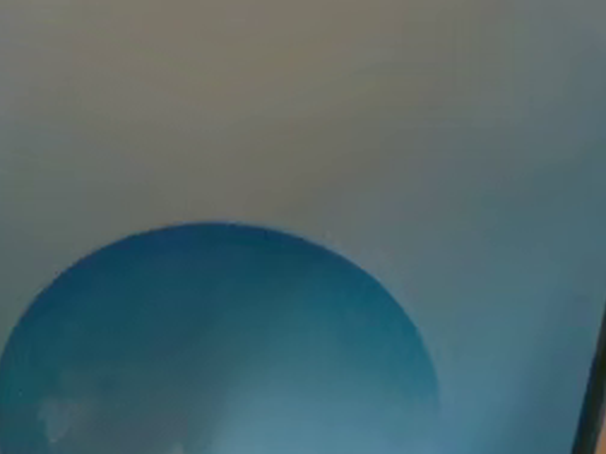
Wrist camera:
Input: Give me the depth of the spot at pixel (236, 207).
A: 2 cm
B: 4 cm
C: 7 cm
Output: C
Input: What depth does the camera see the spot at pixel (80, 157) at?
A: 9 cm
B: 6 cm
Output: B
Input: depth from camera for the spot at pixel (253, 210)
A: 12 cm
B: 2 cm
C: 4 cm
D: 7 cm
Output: D
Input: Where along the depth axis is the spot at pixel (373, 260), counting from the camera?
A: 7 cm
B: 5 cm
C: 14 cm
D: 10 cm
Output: A
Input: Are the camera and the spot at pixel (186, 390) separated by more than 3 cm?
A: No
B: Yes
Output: B
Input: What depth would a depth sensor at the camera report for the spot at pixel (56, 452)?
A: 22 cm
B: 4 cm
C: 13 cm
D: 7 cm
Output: D
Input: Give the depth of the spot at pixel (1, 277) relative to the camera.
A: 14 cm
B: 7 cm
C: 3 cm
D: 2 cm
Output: B
